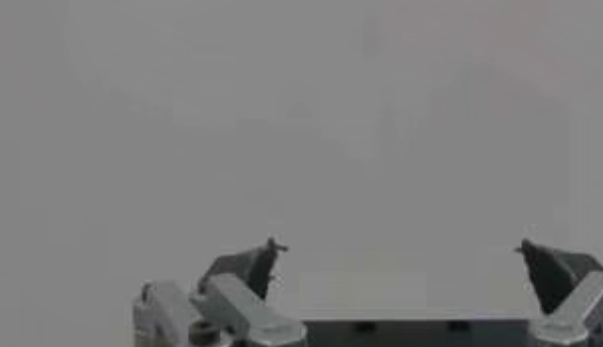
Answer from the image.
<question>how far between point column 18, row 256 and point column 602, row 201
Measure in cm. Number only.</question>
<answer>59.9</answer>
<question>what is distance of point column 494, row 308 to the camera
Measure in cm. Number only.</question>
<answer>66.7</answer>
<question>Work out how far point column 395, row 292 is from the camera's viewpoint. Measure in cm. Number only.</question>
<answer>67.5</answer>
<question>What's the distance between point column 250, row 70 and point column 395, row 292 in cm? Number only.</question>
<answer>27.0</answer>
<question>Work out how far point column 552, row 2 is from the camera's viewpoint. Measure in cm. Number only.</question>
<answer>64.1</answer>
